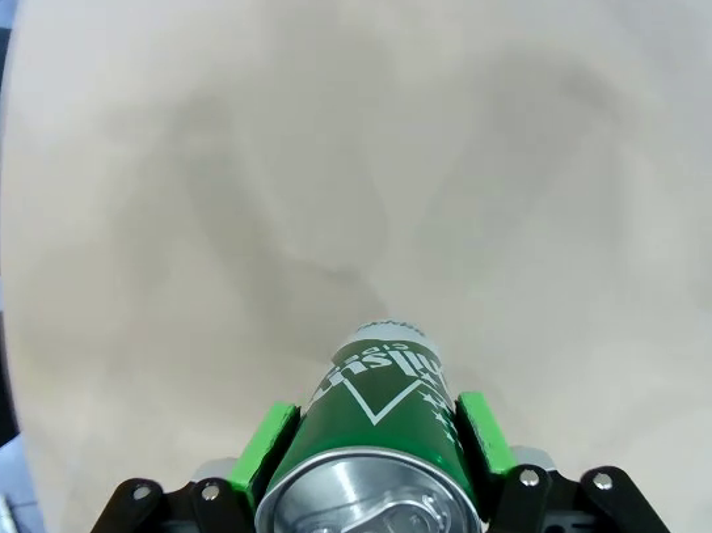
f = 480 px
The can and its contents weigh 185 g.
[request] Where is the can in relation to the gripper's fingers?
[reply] Between the two fingers.
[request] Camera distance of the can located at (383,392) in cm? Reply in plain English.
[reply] Estimated at 12.2 cm.
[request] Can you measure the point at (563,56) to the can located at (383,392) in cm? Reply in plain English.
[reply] The distance is about 23.0 cm.
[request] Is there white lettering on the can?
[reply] Yes, there is.
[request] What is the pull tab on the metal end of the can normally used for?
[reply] It is used to open the can.
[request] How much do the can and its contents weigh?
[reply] The can and its contents weigh 185 g.
